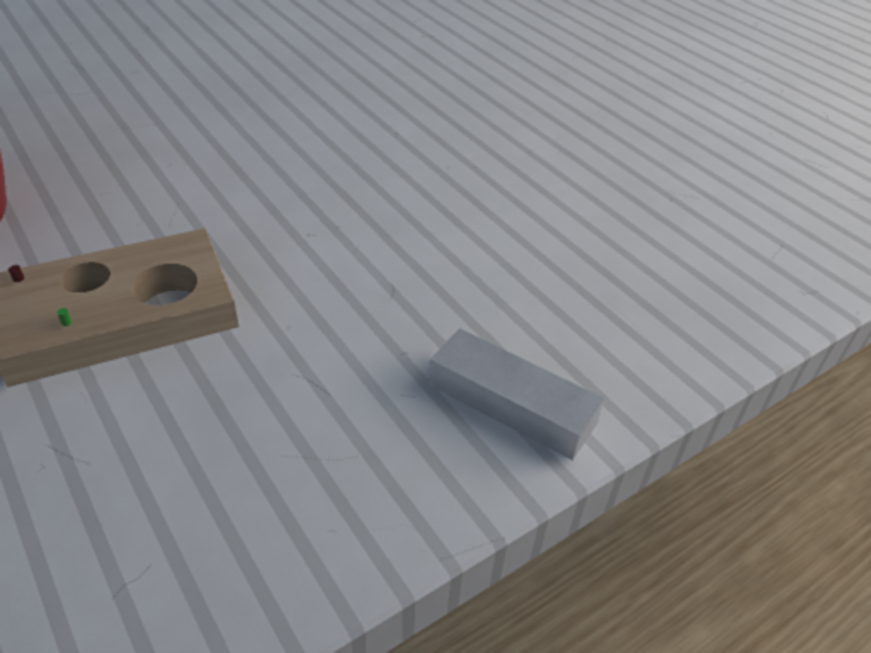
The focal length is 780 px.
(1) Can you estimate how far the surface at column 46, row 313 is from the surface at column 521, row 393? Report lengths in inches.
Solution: about 8.2 inches
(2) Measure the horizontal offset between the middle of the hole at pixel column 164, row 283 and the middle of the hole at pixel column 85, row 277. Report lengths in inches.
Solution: about 1.5 inches
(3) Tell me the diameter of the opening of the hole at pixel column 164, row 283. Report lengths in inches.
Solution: about 1.2 inches
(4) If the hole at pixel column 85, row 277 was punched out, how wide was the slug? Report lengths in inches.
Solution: about 0.9 inches
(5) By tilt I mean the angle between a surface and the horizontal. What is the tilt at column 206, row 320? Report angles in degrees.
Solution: about 90 deg
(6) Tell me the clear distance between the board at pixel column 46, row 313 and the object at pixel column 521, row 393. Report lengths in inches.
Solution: about 3.7 inches
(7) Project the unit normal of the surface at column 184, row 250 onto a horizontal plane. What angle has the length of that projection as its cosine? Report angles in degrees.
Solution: about 90 deg
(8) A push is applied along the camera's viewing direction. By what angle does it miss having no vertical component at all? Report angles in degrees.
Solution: about 44 deg
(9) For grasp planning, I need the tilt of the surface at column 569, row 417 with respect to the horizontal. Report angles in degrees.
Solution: about 1 deg
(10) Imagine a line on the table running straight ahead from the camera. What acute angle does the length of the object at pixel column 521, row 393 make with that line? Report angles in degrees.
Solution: about 59 deg
